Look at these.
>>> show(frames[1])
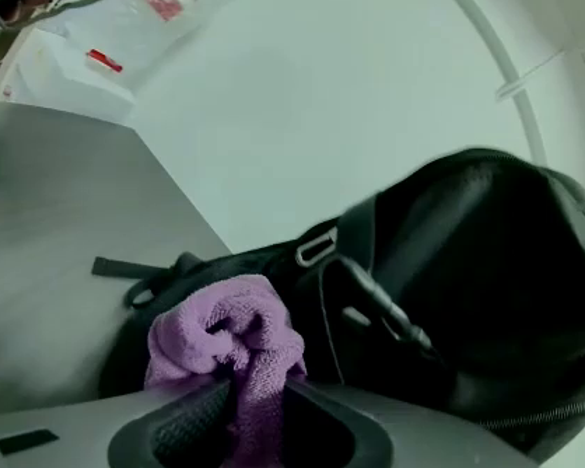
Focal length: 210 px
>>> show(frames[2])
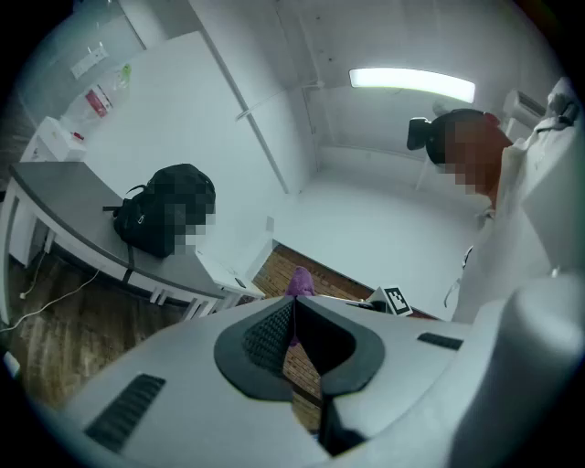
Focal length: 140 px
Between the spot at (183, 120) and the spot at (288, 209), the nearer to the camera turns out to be the spot at (183, 120).
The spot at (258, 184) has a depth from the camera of 166.2 centimeters.
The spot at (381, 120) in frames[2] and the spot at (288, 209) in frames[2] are 185.1 centimeters apart.
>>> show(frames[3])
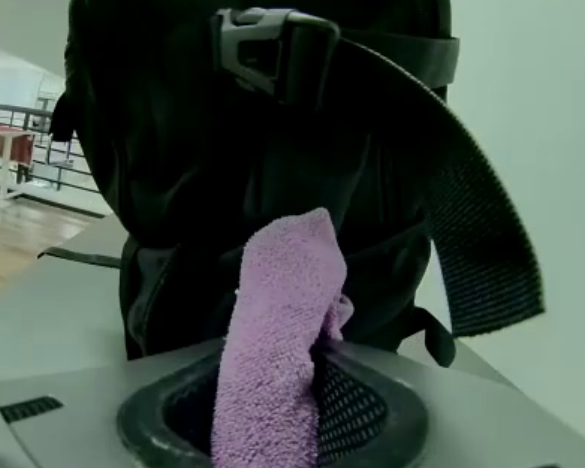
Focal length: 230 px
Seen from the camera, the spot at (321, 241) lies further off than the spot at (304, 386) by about 2.5 centimeters.
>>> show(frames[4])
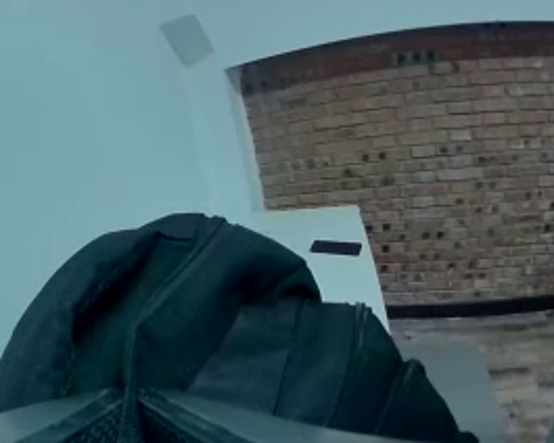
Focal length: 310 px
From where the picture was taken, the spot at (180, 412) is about 8.5 centimeters away.
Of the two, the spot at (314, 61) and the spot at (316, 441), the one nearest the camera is the spot at (316, 441).
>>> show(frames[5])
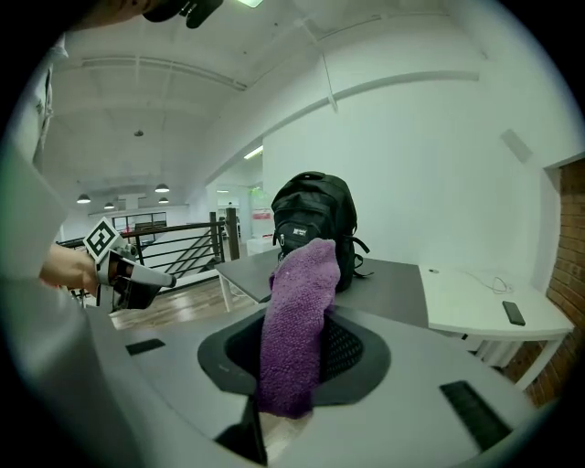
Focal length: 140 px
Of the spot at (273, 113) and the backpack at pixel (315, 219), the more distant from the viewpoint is the spot at (273, 113).
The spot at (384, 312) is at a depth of 37.8 centimeters.
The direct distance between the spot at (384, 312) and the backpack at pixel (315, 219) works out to 39.5 centimeters.
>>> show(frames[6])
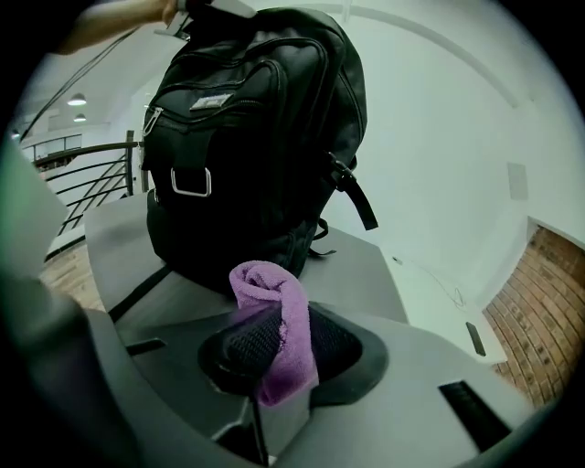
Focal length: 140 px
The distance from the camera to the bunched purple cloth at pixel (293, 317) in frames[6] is 9.2 centimeters.
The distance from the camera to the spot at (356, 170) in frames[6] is 60.1 centimeters.
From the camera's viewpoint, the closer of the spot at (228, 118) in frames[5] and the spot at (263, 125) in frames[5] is the spot at (263, 125) in frames[5].
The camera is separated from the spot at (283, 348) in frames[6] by 8.6 centimeters.
